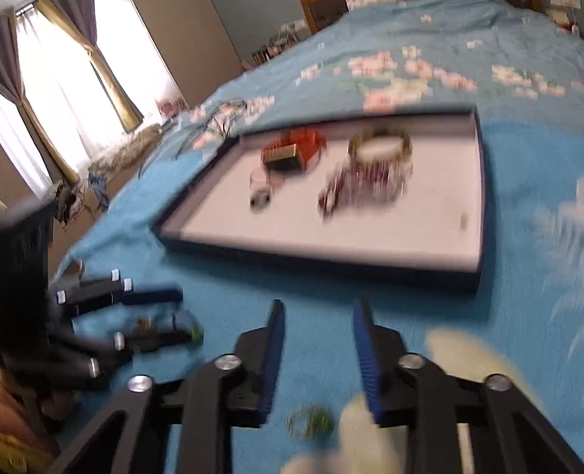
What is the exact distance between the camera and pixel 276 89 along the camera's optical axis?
951 mm

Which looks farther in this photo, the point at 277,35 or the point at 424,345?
the point at 277,35

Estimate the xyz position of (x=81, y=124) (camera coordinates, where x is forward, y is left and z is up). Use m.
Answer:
(1.862, 1.788, 0.923)

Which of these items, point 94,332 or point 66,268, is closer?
point 94,332

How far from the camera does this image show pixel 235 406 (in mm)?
66

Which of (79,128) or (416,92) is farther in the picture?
(79,128)

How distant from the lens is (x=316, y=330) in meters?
0.168

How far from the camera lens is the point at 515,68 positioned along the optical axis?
1.664ft

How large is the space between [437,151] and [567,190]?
0.408 feet

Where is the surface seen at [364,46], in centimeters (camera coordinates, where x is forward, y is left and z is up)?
(77.5, -21.8, 61.1)

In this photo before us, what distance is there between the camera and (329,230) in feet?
0.726

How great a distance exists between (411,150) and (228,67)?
2870 mm

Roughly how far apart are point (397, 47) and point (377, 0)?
1.214 m

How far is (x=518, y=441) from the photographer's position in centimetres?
3.9

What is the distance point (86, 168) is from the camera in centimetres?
192.7

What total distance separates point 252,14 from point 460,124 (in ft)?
9.087

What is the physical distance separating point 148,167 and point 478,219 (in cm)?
102.1

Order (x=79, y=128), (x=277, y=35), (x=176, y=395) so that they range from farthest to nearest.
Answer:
(x=277, y=35)
(x=79, y=128)
(x=176, y=395)

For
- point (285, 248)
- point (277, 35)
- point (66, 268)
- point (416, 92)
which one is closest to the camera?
point (285, 248)

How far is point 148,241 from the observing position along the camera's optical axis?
332mm

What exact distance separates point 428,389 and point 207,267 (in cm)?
22.0

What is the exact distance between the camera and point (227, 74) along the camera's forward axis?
2.524 metres

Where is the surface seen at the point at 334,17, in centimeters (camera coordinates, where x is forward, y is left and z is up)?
(175.8, -28.5, 167.2)
